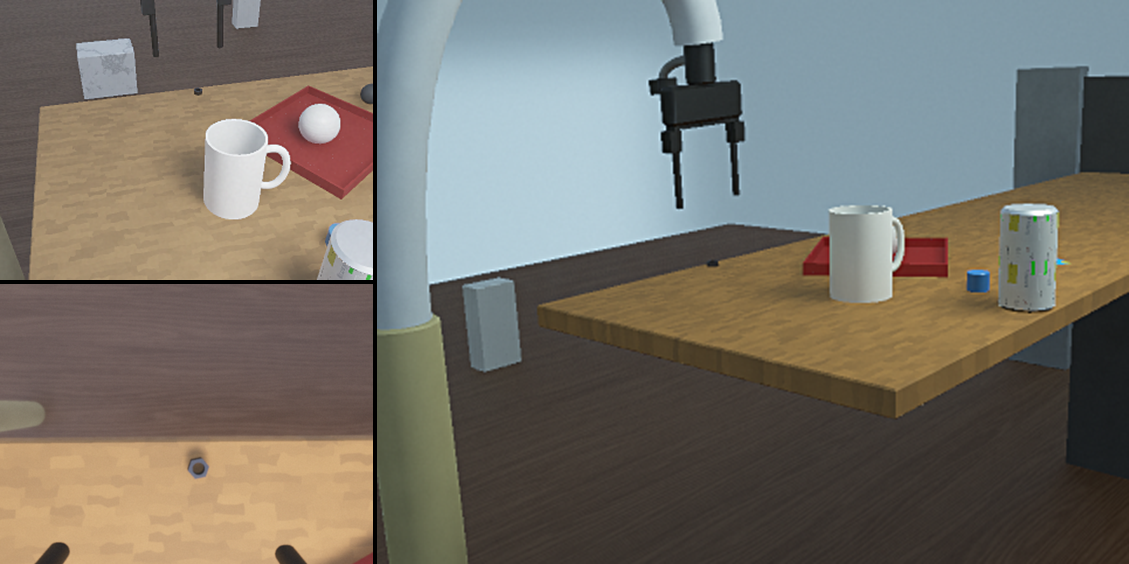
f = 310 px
Input: I want to know how far the nut at (198, 474) is from the camera.
Options: 5.8 inches | 10.3 inches
Output: 10.3 inches
Input: Give the depth of the spot at (324, 432) relative to the camera.
Options: 47.5 inches | 98.9 inches | 22.8 inches | 205.9 inches
Output: 47.5 inches
Input: distance from camera to the spot at (292, 523)?
Options: 16.8 inches | 10.9 inches
Output: 10.9 inches
Input: Ranking the spot at (227, 479) and the spot at (2, 297) by distance from the camera, which comes out farther?
Options: the spot at (227, 479) | the spot at (2, 297)
Output: the spot at (2, 297)
